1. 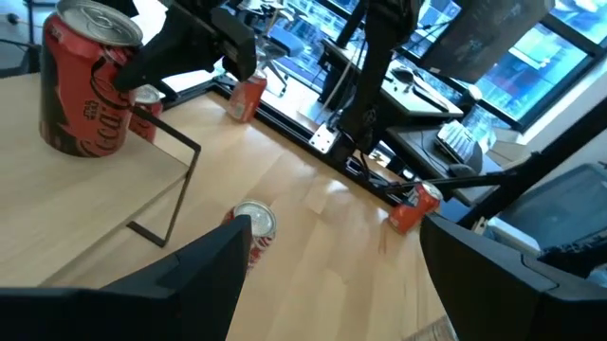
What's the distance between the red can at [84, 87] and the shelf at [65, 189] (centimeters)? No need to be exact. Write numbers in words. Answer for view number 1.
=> nine centimetres
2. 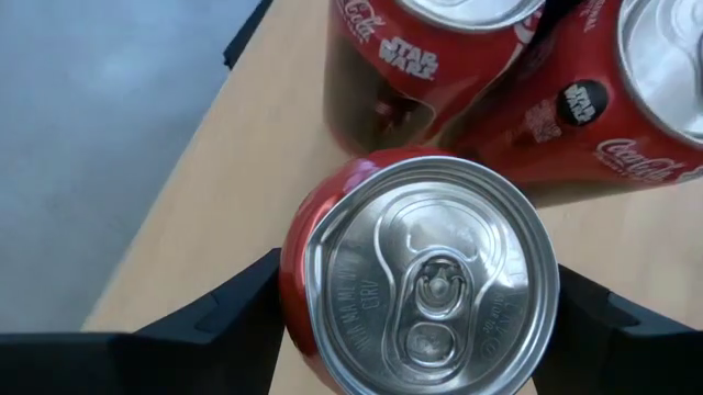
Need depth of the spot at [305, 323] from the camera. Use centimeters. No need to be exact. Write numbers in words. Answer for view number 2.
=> eight centimetres
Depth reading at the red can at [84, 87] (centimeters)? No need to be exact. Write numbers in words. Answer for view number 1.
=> twenty-three centimetres
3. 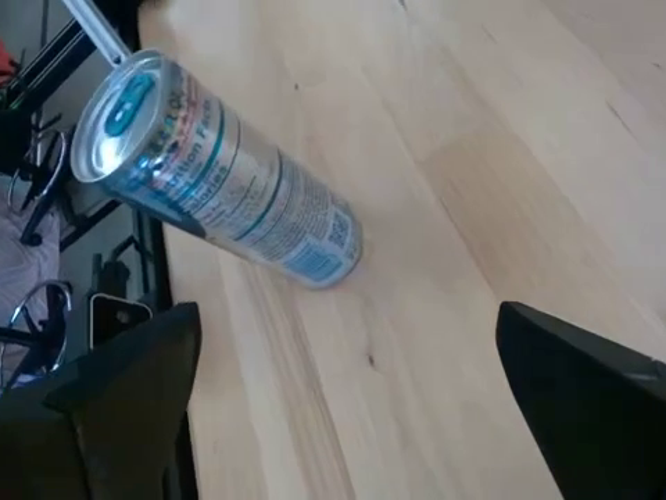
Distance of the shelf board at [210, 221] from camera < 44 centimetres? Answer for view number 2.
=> yes
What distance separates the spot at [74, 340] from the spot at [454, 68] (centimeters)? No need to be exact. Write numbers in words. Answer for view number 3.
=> twenty-seven centimetres
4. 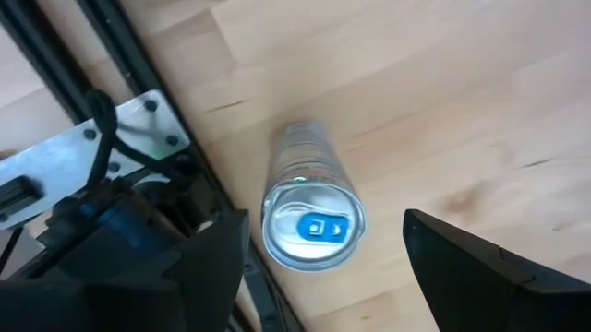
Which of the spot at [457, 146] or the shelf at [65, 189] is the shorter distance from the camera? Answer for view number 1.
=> the shelf at [65, 189]
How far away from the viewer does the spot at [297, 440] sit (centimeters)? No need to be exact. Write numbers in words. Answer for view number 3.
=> twenty-three centimetres
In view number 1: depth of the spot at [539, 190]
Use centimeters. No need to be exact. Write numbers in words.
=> one hundred sixty-six centimetres
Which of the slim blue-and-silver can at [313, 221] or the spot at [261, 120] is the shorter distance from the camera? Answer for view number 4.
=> the slim blue-and-silver can at [313, 221]
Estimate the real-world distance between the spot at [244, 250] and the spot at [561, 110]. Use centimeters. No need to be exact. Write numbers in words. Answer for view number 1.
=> three hundred eighty-eight centimetres
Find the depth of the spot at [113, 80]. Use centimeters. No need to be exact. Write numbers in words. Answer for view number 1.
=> twenty-four centimetres
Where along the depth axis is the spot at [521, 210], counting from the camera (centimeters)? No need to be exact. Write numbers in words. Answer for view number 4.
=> thirty-one centimetres
